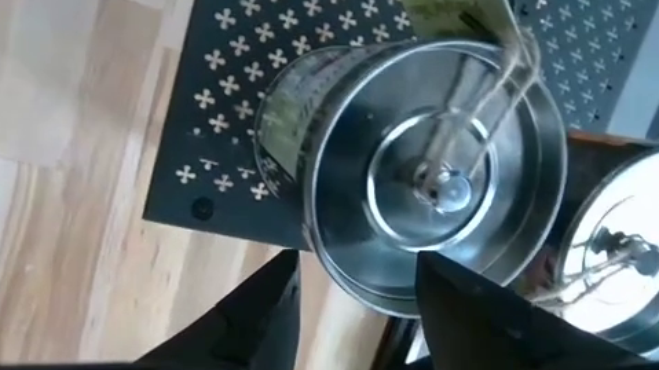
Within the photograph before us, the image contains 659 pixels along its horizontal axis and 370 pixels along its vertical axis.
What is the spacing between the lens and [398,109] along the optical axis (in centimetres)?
11.5

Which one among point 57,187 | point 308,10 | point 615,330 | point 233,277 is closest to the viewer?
point 615,330

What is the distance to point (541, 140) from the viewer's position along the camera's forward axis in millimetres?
128

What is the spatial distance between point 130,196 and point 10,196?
0.247 feet

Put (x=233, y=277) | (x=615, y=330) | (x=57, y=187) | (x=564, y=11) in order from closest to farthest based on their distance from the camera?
(x=615, y=330), (x=564, y=11), (x=57, y=187), (x=233, y=277)

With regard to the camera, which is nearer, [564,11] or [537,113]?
[537,113]

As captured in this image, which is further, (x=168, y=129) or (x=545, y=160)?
(x=168, y=129)

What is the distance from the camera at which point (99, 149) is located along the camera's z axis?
0.988 ft

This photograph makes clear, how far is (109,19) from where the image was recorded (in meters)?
0.28

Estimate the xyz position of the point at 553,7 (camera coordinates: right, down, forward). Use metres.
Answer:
(0.109, -0.086, 0.218)

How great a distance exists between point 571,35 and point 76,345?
0.39 m

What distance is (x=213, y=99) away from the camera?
18.2 cm

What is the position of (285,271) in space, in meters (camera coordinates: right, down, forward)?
(-0.009, 0.018, 0.090)

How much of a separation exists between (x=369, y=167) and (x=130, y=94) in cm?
24.0

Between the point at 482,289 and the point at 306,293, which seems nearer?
the point at 482,289

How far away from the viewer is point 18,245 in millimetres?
301

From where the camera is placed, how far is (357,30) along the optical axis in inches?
7.56

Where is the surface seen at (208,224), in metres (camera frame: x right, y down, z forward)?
(-0.053, 0.018, 0.194)

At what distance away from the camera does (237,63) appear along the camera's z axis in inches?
7.14

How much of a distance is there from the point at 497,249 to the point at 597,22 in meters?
0.16

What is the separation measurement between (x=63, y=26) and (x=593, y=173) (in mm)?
301

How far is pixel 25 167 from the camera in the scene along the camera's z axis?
29.0 centimetres

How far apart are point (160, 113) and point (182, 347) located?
0.28 meters
